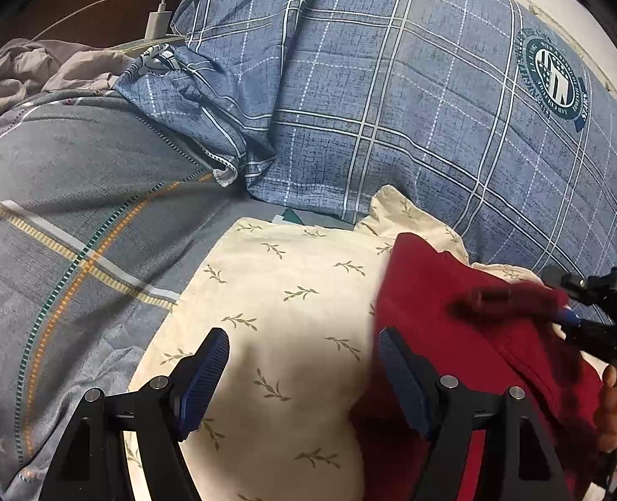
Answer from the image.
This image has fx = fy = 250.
**Question:** Distance of the surface at (230, 256) from the lens?
(A) 144 mm
(B) 218 mm
**Answer:** (B)

**Question:** Which is further off, the surface at (401, 394) or the surface at (82, 267)?
(A) the surface at (401, 394)
(B) the surface at (82, 267)
**Answer:** (B)

**Question:** Along the optical axis, what's the offset from the surface at (383, 389) to the surface at (262, 295)?
(A) 49 mm
(B) 90 mm
**Answer:** (A)

**Question:** Check whether the surface at (260, 397) lies at a greater depth than the surface at (261, 52).
(A) No
(B) Yes
**Answer:** (A)

**Question:** Any idea how far the surface at (260, 397) is from the surface at (401, 394)?
(A) 87 mm
(B) 375 mm
(C) 180 mm
**Answer:** (A)

**Question:** Estimate, in the real 3D scene, the distance from the surface at (383, 389) to the surface at (262, 295).
(A) 108 mm
(B) 52 mm
**Answer:** (A)

